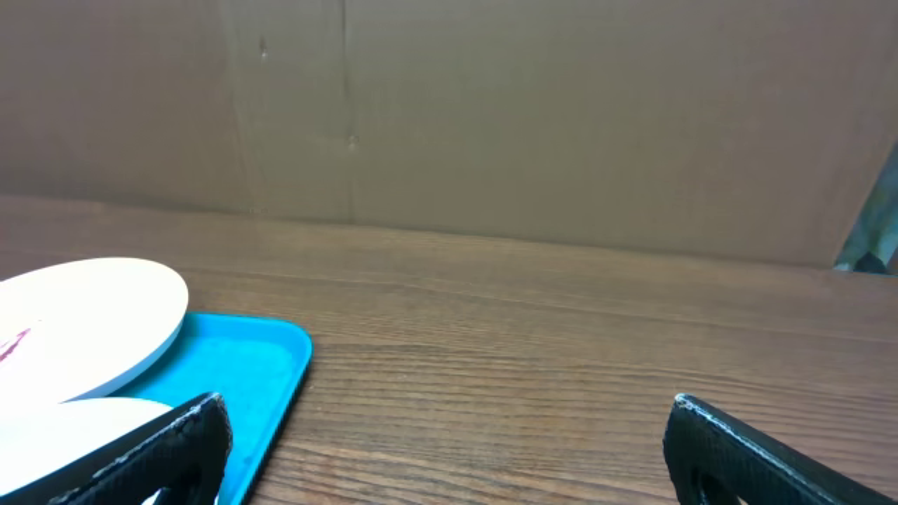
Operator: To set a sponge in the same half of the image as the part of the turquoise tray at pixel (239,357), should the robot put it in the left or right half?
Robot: Left.
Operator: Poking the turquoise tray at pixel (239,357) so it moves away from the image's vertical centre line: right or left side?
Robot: Right.
